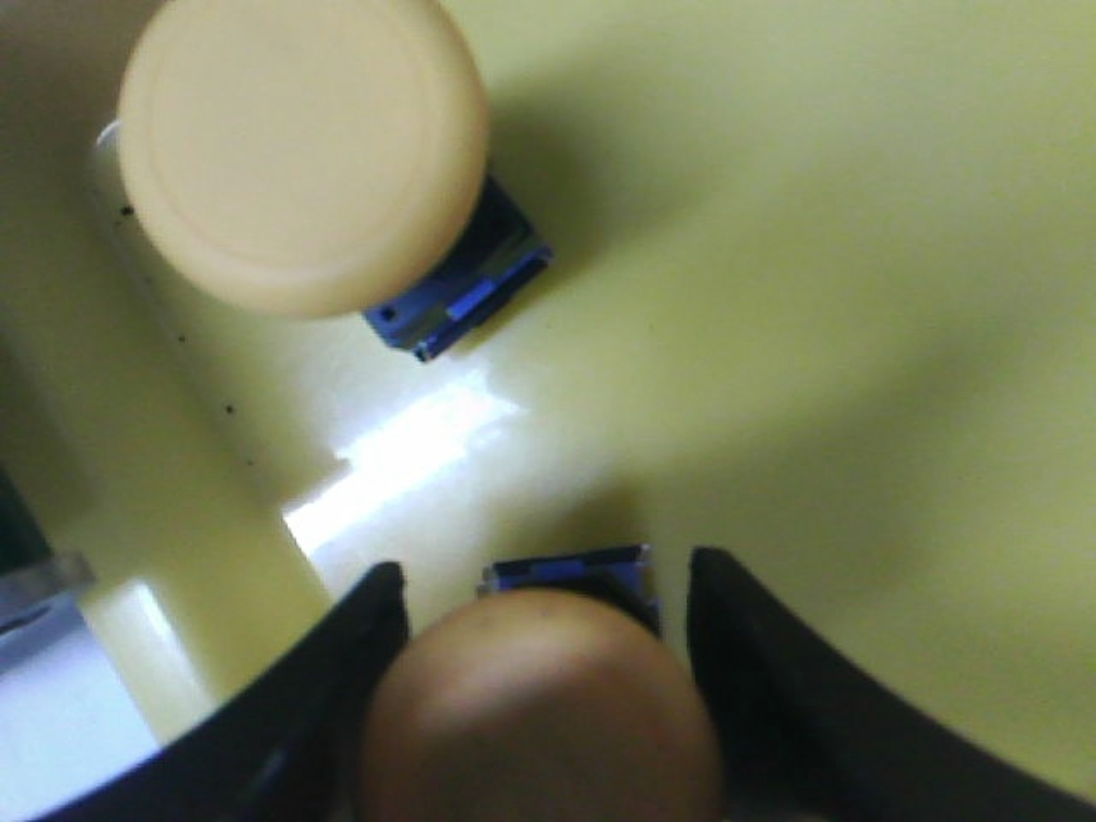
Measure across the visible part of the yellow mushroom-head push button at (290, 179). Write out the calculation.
Actual size ≈ 4.1 cm
Opposite edges: (124, 179), (488, 179)
Size in the image = 488 − 124 = 364 px
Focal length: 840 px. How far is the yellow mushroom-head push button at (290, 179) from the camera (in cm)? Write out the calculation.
Distance from the camera = focal length × actual size ÷ size in the image = 840 × 4.1 ÷ 364 = 9.5 cm
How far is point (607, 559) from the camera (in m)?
0.161
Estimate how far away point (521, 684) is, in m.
0.088
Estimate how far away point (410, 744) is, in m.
0.088
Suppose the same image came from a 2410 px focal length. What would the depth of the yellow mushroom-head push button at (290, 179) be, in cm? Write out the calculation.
Distance from the camera = focal length × actual size ÷ size in the image = 2410 × 4.1 ÷ 364 = 27.1 cm
